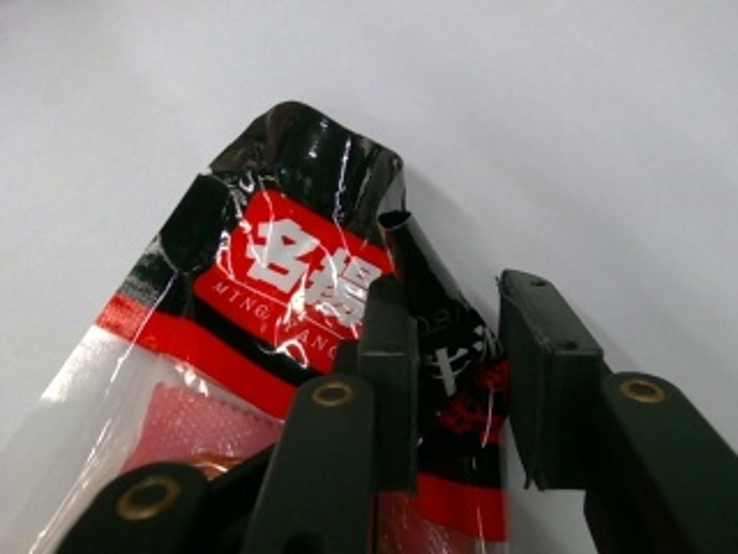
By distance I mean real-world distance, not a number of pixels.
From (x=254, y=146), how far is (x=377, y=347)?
4.8cm

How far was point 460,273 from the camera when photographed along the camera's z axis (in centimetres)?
11.5

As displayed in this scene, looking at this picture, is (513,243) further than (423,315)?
Yes

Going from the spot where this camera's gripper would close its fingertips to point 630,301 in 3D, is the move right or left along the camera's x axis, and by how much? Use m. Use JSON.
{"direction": "right", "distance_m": 0.040}

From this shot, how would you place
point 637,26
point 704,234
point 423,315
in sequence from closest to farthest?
point 423,315, point 704,234, point 637,26

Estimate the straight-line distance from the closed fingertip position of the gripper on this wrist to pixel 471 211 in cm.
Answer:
2.7

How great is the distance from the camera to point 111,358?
106mm

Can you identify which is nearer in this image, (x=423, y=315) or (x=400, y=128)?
(x=423, y=315)

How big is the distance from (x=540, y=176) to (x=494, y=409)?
0.06 meters

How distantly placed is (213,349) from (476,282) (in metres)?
0.06

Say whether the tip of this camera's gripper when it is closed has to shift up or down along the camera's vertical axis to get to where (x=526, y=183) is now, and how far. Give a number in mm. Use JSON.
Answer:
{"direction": "up", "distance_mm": 32}

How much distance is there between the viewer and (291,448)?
59 millimetres

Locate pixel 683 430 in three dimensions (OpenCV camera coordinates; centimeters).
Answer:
(3.9, 1.9, 5.8)

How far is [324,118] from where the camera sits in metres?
0.10

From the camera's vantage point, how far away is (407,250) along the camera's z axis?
0.08 meters

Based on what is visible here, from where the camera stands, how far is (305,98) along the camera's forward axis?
0.441 feet

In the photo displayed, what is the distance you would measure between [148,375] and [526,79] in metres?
0.11

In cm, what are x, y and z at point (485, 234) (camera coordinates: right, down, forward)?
(2.8, -1.0, 11.7)

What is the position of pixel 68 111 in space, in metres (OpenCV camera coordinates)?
(-0.079, -0.044, 0.140)

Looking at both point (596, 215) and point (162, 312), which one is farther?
point (596, 215)

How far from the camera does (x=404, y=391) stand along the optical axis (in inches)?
2.81

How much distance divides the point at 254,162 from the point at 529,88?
0.08 meters

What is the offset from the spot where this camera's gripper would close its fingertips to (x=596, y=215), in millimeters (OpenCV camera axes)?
(36, -23, 5)

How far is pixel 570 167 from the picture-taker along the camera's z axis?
121mm

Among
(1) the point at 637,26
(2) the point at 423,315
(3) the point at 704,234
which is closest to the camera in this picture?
(2) the point at 423,315

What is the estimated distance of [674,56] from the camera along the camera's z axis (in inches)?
5.03

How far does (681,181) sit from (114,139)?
144mm
